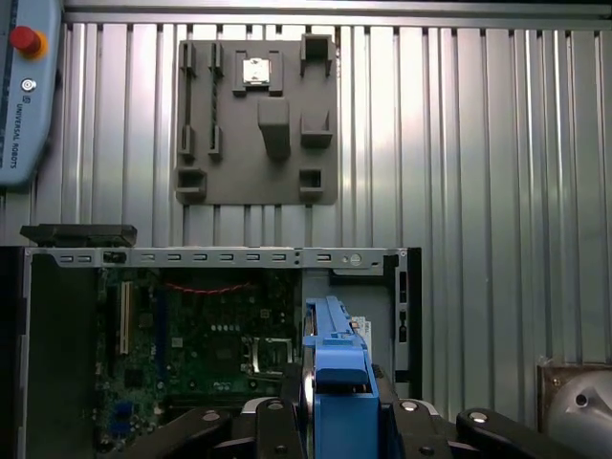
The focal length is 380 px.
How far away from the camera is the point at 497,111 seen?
1.678 feet

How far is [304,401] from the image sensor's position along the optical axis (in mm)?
127

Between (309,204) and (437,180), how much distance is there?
0.572 feet

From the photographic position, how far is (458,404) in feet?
1.600

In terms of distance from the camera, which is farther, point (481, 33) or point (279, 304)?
point (481, 33)

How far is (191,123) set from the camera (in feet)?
1.597

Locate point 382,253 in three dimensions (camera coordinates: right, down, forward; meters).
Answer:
(0.064, 0.016, 0.320)

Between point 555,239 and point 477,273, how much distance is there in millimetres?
117

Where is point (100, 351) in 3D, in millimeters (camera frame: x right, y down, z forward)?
(-252, 143, 460)

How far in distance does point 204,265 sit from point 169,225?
0.666 ft

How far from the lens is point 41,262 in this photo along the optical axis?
0.333 metres

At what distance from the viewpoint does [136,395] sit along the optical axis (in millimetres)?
459

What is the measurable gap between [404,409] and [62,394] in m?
0.403

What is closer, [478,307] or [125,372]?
[125,372]

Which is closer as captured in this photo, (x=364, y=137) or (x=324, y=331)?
(x=324, y=331)

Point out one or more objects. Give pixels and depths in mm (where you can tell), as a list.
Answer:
- teach pendant (29, 86): 456 mm
- blue rail (334, 364): 128 mm
- grey fixture plate (259, 120)

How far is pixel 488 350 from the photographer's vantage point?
49.3cm

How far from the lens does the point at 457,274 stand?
0.497 m
